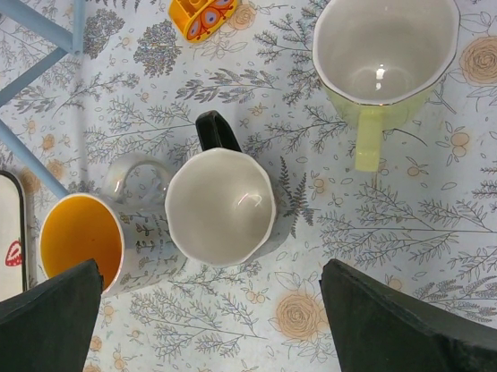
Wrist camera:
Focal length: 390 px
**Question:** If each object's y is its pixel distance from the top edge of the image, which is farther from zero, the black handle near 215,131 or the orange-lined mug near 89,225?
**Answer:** the orange-lined mug

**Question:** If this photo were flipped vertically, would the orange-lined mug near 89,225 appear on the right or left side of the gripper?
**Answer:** left

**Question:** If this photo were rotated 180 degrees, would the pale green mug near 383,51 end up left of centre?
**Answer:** yes

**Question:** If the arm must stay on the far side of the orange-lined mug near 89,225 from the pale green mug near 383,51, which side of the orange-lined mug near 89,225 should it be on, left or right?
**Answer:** left

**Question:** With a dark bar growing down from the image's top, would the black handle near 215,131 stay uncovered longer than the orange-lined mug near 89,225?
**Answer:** no

